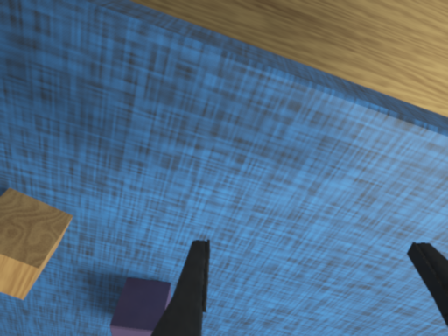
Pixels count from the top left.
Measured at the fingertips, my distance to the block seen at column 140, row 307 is 13.6 cm.
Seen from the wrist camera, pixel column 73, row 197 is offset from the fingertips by 13.0 cm left.
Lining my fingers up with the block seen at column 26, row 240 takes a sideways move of 14.7 cm left.
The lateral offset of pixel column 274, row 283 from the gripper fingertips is 0.2 cm left.
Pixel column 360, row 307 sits 13.9 cm from the gripper's fingertips.
